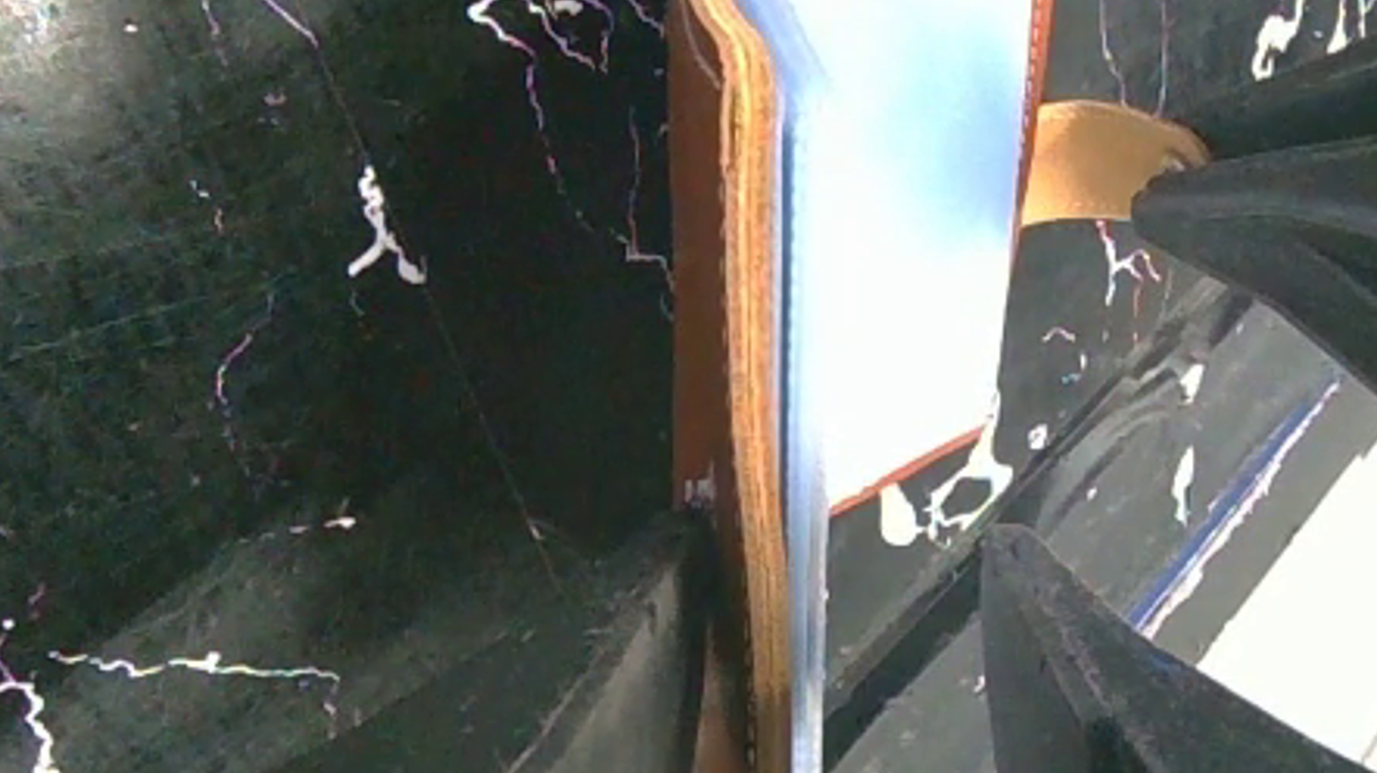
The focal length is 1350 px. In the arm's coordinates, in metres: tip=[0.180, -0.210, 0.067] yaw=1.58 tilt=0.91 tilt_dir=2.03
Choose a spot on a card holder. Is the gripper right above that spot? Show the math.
Card holder: at (1098, 148)
Where the gripper would land: (536, 379)
Gap right in the picture: about 0.105 m
Gap up in the picture: about 0.008 m
Picture right, in the arm's axes = (cos(yaw), sin(yaw)) = (cos(1.58), sin(1.58)) = (-0.009, 1.000)
Picture up, in the arm's axes = (-sin(yaw), cos(yaw)) = (-1.000, -0.009)
Move = gap right * picture right + gap up * picture up = 0.105 * (-0.009, 1.000) + 0.008 * (-1.000, -0.009) = (-0.009, 0.105) m
Target = tip + move = (0.180, -0.210) + (-0.009, 0.105) = (0.171, -0.105) m
Length of the move = sqrt((-0.009)^2 + 0.105^2) = 0.105 m
Lined up (within 0.02 m)? 0.105 >= 0.02, so no
